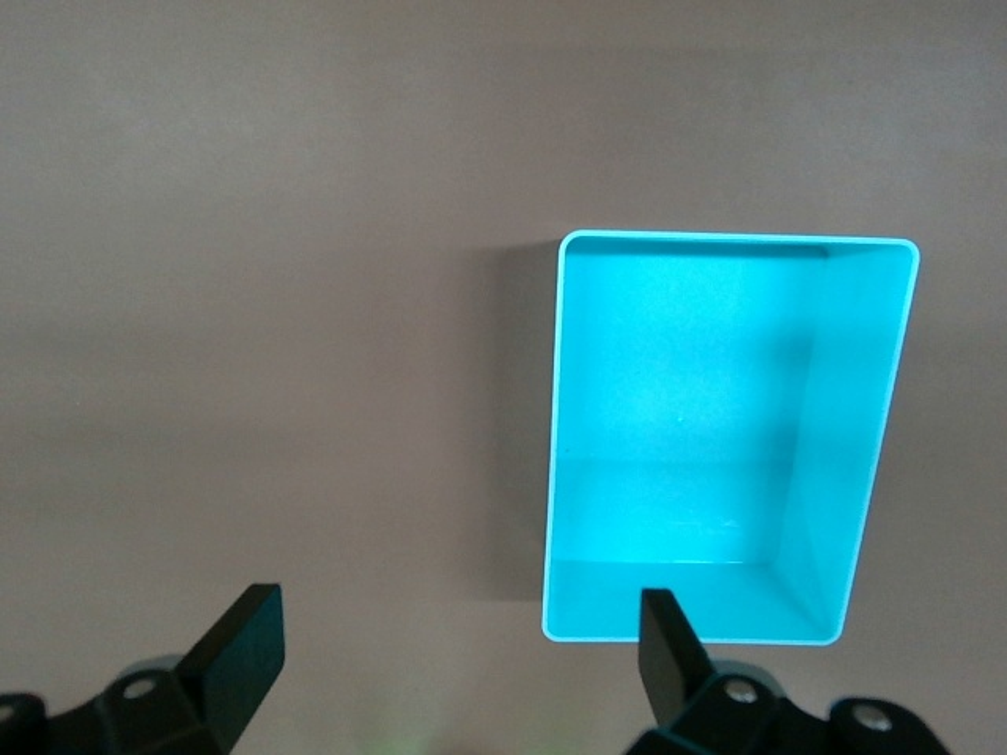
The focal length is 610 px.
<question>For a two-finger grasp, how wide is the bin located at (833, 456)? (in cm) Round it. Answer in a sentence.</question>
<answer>The bin located at (833, 456) measures 25 centimeters across.</answer>
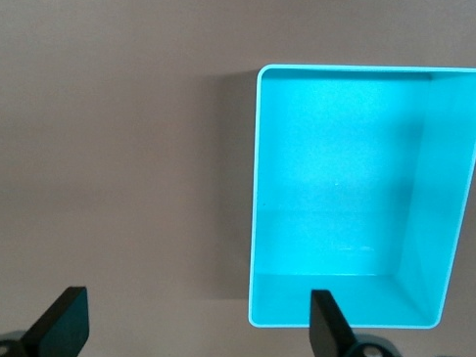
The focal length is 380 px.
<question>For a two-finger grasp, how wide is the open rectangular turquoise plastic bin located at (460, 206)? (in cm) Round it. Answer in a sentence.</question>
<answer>The open rectangular turquoise plastic bin located at (460, 206) measures 25 centimeters across.</answer>
